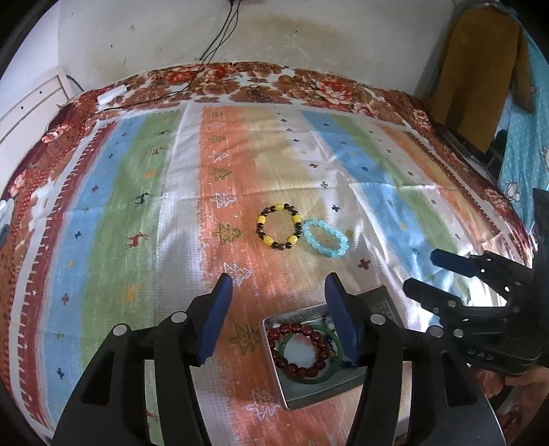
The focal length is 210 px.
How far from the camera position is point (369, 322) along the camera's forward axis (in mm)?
71

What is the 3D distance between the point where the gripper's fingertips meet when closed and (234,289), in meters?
0.135

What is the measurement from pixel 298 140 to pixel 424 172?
1.448 ft

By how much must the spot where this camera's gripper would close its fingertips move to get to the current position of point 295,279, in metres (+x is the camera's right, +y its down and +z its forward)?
(0.023, 0.035, 0.142)

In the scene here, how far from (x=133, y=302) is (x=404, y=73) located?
59.58 inches

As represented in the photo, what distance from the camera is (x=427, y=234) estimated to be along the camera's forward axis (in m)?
0.369

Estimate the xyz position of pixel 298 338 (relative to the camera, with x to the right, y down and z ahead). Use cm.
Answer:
(2.3, 12.9, 21.7)

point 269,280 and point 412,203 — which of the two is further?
point 412,203

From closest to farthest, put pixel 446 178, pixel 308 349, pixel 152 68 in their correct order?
pixel 308 349
pixel 446 178
pixel 152 68

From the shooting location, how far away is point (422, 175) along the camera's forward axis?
1.750 ft

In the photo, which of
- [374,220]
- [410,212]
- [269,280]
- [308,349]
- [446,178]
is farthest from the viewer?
[446,178]

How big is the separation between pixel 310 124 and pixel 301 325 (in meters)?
0.556

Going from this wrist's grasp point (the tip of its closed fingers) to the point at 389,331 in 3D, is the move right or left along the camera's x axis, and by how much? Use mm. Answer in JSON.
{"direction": "right", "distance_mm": 43}

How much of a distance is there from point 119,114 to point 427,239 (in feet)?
3.134

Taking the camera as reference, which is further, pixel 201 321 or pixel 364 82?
pixel 364 82

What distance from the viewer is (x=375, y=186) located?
418mm

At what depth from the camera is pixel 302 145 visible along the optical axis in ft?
1.580

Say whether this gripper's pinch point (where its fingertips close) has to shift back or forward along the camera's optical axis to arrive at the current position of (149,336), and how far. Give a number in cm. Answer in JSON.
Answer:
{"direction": "back", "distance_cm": 6.6}

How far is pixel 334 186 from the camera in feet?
1.312

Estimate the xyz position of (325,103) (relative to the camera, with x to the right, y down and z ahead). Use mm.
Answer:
(191, -499, 736)

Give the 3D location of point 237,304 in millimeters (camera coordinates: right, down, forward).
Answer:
(-48, 93, 236)

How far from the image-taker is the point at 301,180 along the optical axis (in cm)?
39.4

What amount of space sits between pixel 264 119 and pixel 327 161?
23.6 cm

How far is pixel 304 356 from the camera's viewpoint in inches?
8.11

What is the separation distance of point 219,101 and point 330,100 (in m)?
0.465

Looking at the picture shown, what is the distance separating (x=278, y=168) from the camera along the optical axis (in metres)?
0.407

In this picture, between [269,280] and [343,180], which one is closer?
[269,280]
